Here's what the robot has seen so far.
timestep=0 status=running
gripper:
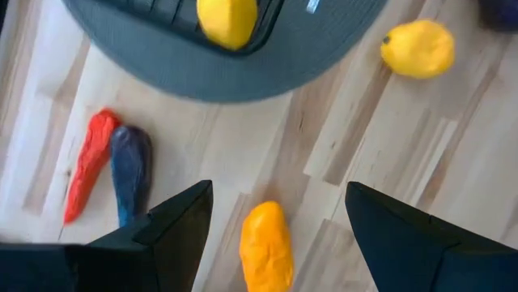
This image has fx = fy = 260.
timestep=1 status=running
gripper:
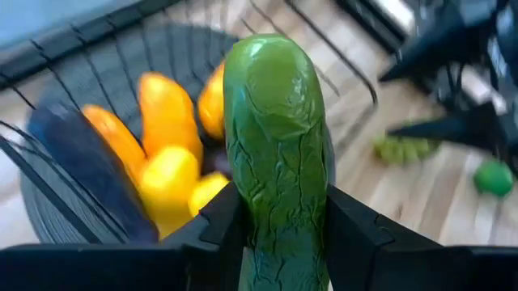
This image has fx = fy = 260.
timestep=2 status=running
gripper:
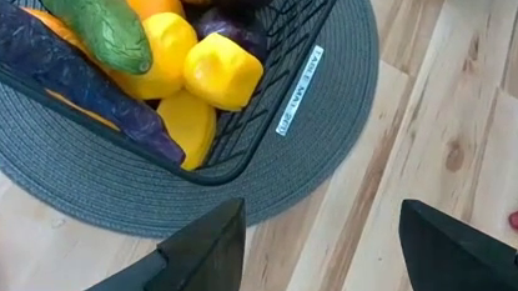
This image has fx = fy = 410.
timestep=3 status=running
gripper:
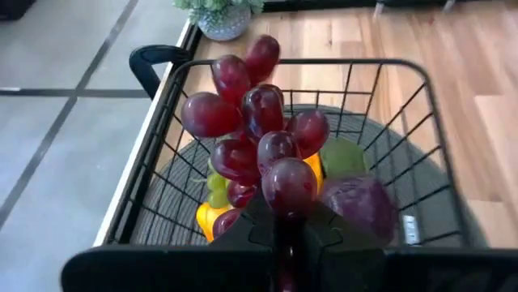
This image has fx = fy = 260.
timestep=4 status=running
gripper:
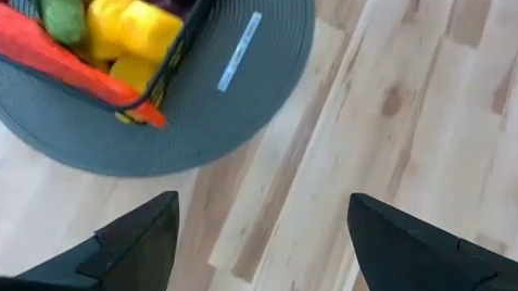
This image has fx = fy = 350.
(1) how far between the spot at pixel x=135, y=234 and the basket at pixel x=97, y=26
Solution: I'd say 26.2 cm.
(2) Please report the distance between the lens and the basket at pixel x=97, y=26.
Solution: I'd estimate 28.2 cm.
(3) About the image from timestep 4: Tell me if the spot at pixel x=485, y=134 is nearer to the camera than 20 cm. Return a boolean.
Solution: false
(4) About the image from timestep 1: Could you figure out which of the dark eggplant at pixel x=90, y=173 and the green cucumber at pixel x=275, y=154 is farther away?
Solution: The dark eggplant.
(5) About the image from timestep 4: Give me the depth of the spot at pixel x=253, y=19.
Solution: The depth is 38.1 cm.
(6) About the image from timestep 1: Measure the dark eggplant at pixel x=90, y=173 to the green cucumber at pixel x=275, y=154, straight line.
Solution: Roughly 18.5 cm in a straight line.
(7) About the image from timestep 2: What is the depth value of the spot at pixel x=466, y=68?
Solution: About 41.3 cm.
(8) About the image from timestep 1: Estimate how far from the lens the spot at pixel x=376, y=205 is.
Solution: 39.1 cm, roughly.
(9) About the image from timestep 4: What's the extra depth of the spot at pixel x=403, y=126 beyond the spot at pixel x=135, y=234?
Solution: Roughly 29.6 cm farther from the camera.
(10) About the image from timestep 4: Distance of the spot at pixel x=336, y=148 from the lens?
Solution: Somewhere near 35.7 cm.
